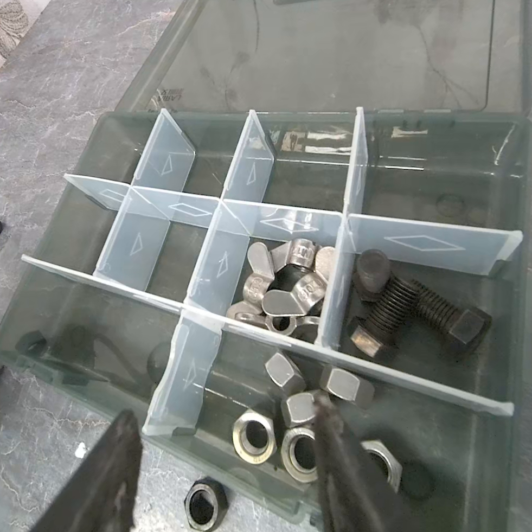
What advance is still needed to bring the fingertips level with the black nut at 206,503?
approx. 57 millimeters

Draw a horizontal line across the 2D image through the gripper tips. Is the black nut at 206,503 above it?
no

